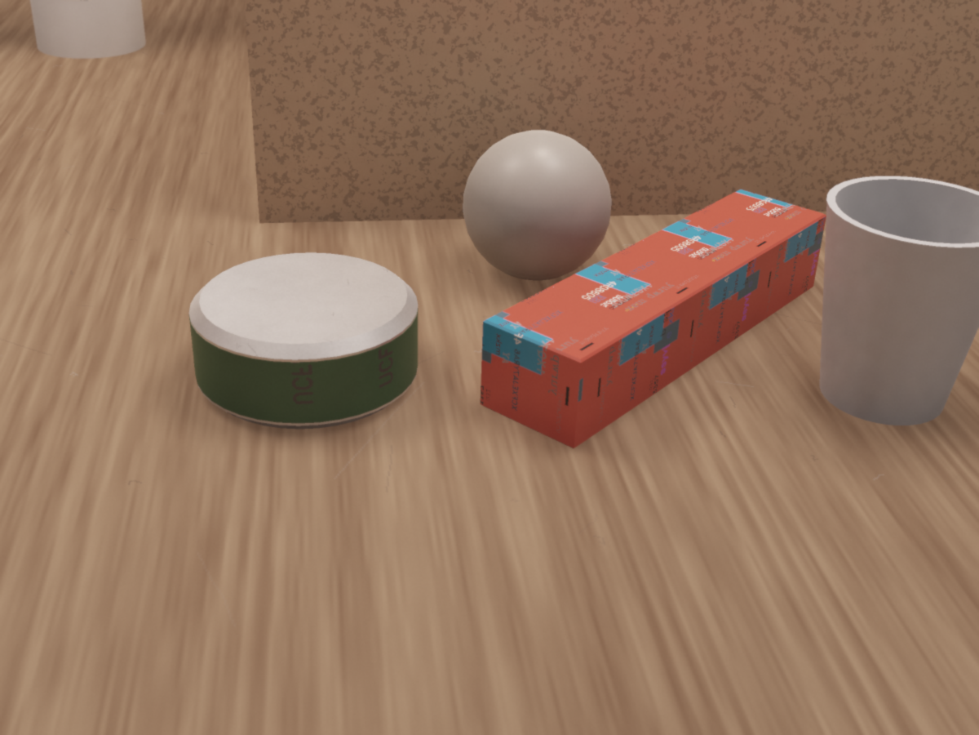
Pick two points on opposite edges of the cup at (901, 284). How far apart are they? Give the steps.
Physical span ≈ 9.5 cm
Edges: (896, 425), (906, 178)
Span in the image = sqrt((906 - 896)^2 + (425 - 178)^2) = 247 px
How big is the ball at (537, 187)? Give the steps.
Physical span ≈ 6.5 cm
Edges: (537, 130), (537, 279)
Span in the image = 279 - 130 = 149 px
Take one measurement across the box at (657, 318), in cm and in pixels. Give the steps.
Physical span ≈ 5.6 cm
Edges: (622, 250), (685, 372)
Span in the image = sqrt((685 - 622)^2 + (372 - 250)^2) = 137 px
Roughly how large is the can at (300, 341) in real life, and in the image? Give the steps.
Physical span ≈ 8.2 cm
Edges: (192, 341), (418, 341)
Span in the image = 418 - 192 = 226 px
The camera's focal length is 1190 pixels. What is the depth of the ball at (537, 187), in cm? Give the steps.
Depth = focal length * physical span / span in the image = 1190 * 6.5 / 149 = 51.9 cm
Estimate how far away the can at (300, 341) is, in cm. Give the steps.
Depth = focal length * physical span / span in the image = 1190 * 8.2 / 226 = 43.2 cm
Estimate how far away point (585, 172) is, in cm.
51.0
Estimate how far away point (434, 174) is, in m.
0.591
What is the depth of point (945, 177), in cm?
63.0
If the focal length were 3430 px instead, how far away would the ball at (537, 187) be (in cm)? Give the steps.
Depth = focal length * physical span / span in the image = 3430 * 6.5 / 149 = 149.6 cm
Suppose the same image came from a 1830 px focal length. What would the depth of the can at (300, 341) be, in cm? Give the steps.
Depth = focal length * physical span / span in the image = 1830 * 8.2 / 226 = 66.4 cm
